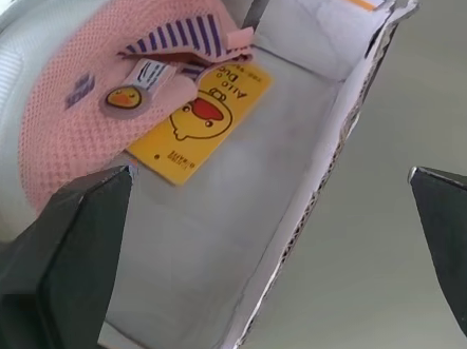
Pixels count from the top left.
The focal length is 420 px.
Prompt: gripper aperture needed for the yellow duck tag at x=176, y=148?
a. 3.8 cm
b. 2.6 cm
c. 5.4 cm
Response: b.

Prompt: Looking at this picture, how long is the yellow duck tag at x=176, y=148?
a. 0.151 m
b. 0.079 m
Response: b.

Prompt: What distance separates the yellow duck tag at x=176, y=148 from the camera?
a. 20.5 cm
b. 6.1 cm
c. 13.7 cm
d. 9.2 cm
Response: a.

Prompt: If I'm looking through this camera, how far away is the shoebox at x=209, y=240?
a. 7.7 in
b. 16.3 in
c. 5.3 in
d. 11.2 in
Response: a.

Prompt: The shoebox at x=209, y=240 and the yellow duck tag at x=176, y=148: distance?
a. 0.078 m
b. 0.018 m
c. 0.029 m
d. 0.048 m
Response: d.

